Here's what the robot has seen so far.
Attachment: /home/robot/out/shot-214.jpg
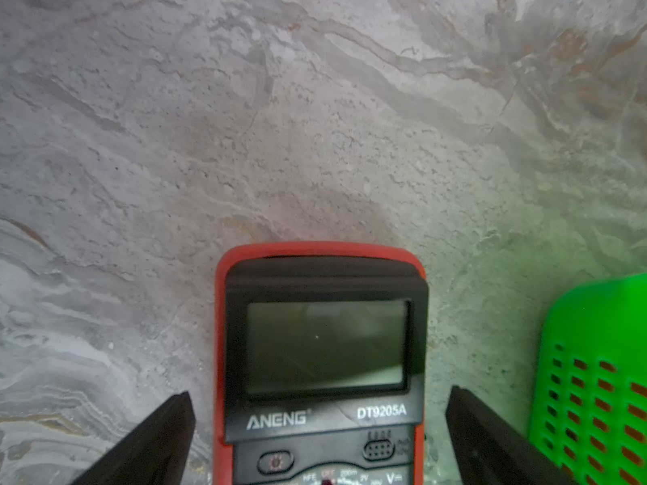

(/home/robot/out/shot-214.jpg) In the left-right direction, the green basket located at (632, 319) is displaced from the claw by five inches to the right.
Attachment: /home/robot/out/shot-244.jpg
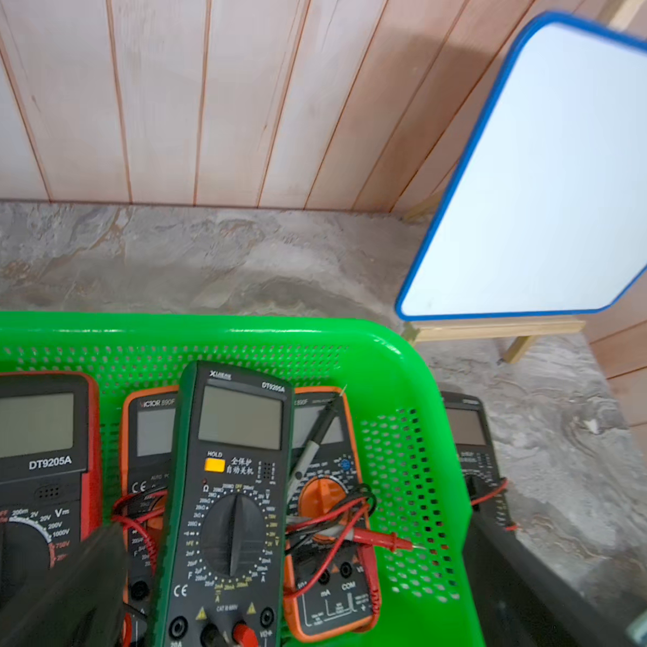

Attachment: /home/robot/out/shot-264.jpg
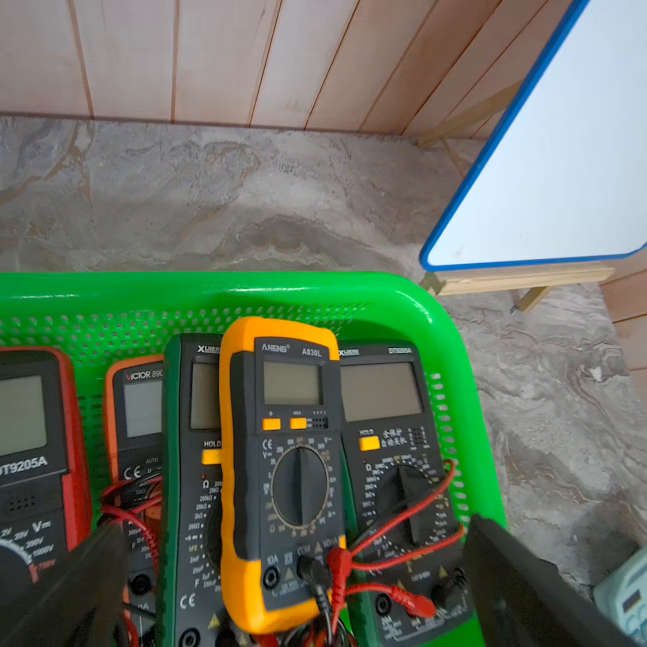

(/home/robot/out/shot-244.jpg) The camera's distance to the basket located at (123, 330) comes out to nine inches.
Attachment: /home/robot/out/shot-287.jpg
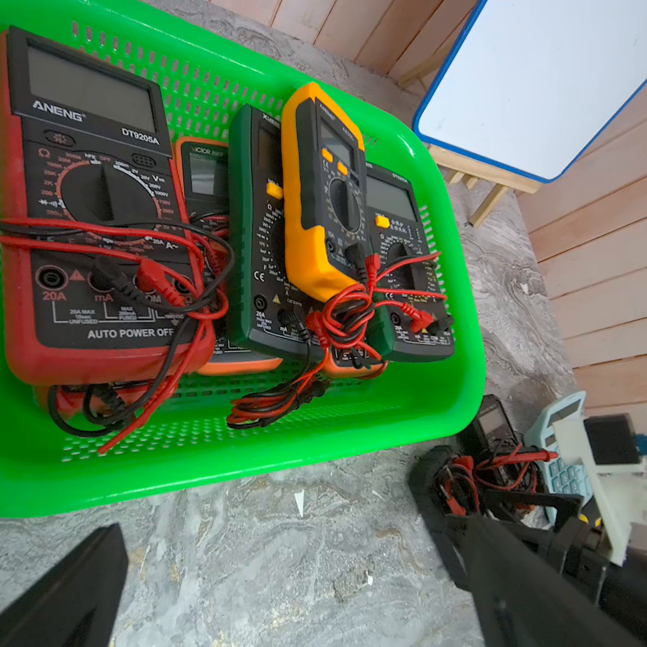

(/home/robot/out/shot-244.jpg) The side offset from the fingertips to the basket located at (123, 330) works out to four inches to the left.
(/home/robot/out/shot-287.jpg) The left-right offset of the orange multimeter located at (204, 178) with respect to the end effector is three inches to the left.
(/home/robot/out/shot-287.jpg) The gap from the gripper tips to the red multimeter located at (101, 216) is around six inches.
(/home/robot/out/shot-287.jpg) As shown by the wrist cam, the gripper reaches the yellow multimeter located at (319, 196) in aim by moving up.
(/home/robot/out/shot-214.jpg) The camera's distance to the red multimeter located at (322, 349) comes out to four inches.
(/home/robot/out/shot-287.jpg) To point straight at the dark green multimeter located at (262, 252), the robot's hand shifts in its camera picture up.
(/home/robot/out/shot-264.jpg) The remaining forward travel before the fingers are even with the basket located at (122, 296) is five inches.
